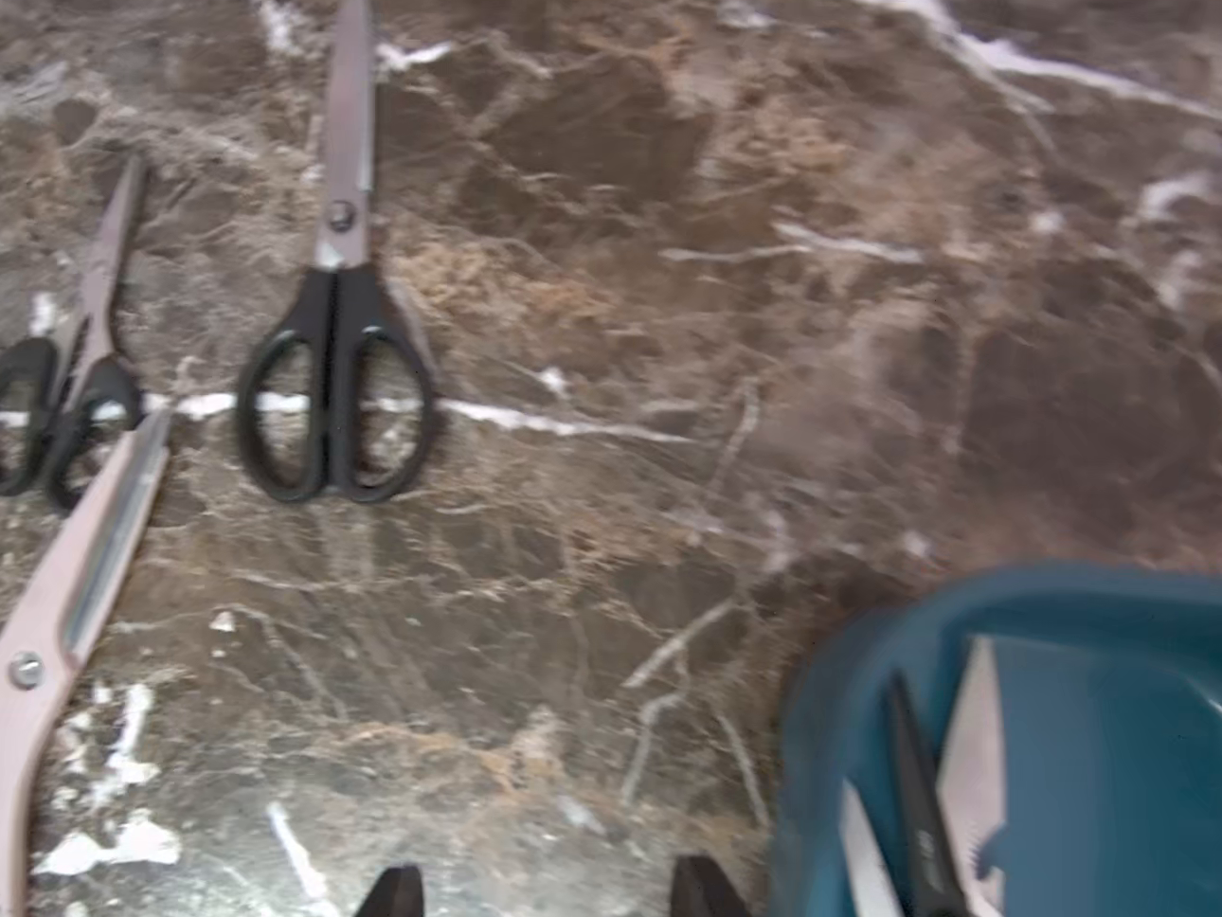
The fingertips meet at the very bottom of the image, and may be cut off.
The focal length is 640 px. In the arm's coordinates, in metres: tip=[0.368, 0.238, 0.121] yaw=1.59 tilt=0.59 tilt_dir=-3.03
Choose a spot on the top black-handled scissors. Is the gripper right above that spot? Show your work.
Top black-handled scissors: pixel (343, 319)
Where the gripper would land: (556, 754)
Gap right in the image ≈ -0.069 m
Gap up in the image ≈ 0.128 m
Image right, in the arm's axes = (cos(yaw), sin(yaw)) = (cos(1.59), sin(1.59)) = (-0.019, 1.000)
Image up, in the arm's axes = (-sin(yaw), cos(yaw)) = (-1.000, -0.019)
Move = gap right · image right + gap up · image up = -0.069 · (-0.019, 1.000) + 0.128 · (-1.000, -0.019) = (-0.127, -0.071) m
Goal = tip + move = (0.368, 0.238) + (-0.127, -0.071) = (0.241, 0.167) m
Distance to move = √((-0.127)² + (-0.071)²) = 0.145 m
Lined up (within 0.02 m)? 0.145 ≥ 0.02, so no
